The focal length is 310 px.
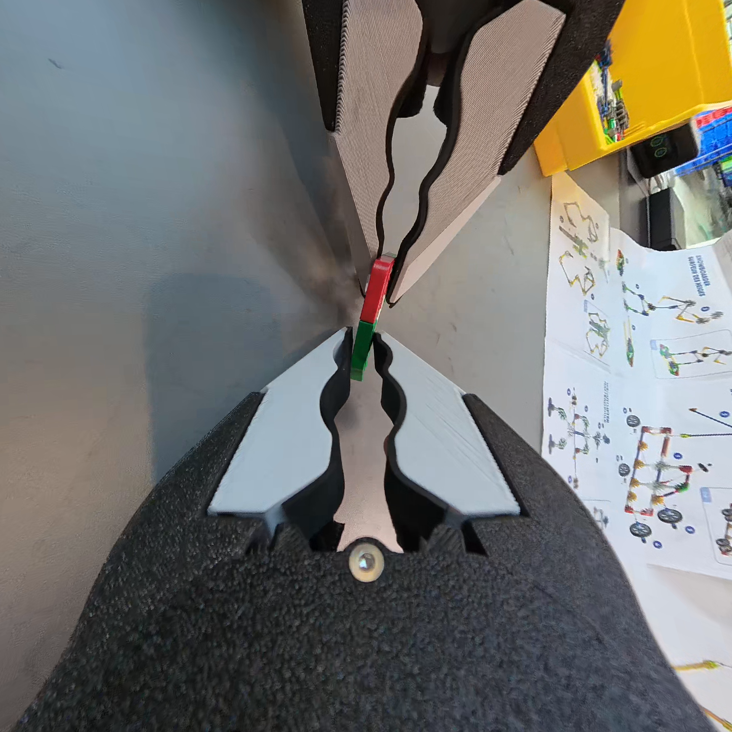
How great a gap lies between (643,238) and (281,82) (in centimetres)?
54.9

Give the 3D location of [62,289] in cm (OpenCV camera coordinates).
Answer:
(-9.7, -2.4, 9.9)

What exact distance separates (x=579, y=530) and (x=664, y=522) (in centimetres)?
37.6

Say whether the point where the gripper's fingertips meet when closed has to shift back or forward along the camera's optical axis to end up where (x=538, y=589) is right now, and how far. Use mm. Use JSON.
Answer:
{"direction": "back", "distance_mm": 104}

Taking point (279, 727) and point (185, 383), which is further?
point (185, 383)

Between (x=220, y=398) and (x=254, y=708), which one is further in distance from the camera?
(x=220, y=398)

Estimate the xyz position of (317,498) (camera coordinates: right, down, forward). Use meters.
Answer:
(-0.011, 0.030, 0.069)

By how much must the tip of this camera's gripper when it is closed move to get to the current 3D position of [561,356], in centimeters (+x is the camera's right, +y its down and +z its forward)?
(18.0, 0.6, 13.0)

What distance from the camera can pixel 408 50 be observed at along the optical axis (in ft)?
0.311

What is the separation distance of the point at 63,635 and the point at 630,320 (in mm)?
518

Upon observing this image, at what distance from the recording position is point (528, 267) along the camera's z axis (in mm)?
264

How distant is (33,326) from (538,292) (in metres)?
0.312

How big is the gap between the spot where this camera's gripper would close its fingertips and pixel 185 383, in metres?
0.080

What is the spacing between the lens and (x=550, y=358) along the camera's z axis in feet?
0.893

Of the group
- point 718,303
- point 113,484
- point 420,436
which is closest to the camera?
point 420,436

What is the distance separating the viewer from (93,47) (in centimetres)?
10.8

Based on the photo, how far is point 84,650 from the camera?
0.045m

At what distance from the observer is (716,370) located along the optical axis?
327 millimetres

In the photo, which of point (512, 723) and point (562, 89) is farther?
point (562, 89)

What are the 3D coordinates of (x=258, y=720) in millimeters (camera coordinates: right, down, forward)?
(-13, 43, 37)

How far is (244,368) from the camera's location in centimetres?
12.8

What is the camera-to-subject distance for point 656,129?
0.725ft

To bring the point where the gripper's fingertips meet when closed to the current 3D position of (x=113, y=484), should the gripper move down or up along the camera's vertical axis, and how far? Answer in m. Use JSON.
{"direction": "down", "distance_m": 0.054}

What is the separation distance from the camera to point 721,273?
14.28 inches

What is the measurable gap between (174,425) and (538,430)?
10.09 inches

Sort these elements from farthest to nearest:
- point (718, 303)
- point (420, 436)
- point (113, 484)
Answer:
point (718, 303)
point (113, 484)
point (420, 436)

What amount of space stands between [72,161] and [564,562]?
0.176 metres
